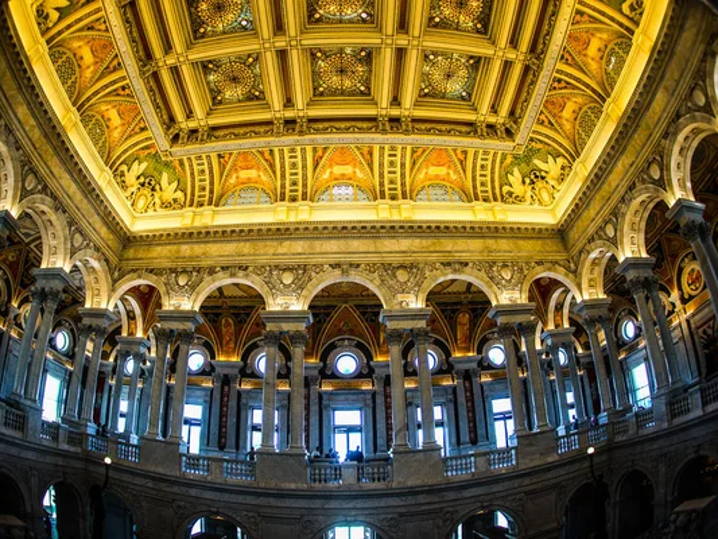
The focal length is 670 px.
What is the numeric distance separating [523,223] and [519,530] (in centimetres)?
990

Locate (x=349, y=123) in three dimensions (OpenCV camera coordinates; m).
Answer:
(-0.32, -4.97, 22.80)

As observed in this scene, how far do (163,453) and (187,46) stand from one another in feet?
39.7

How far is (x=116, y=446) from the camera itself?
19.7 m

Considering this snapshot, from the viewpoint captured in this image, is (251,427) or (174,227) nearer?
(174,227)

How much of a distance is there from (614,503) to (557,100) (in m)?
12.1

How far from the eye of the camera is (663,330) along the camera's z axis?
18.9 metres

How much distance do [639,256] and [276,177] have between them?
484 inches

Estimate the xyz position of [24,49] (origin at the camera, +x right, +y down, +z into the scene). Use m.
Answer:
(-7.99, -5.27, 15.85)

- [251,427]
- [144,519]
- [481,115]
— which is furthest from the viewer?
[251,427]

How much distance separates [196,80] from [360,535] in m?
18.3

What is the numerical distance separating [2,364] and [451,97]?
17.8 metres

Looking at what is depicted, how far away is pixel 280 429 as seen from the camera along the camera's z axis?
27.1 metres

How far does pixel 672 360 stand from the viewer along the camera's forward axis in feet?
59.1

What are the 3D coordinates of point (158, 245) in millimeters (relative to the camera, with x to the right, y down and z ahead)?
(-6956, -817, 23063)

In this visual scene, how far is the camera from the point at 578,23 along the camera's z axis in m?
18.4

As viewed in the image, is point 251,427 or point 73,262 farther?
point 251,427

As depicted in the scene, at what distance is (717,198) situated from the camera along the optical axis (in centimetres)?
2055

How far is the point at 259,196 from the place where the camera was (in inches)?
960

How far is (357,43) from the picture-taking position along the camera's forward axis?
19848 mm

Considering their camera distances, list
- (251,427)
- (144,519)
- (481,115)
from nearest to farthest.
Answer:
(144,519) < (481,115) < (251,427)

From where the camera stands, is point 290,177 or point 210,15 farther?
point 290,177

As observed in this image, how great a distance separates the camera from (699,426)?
1585 centimetres
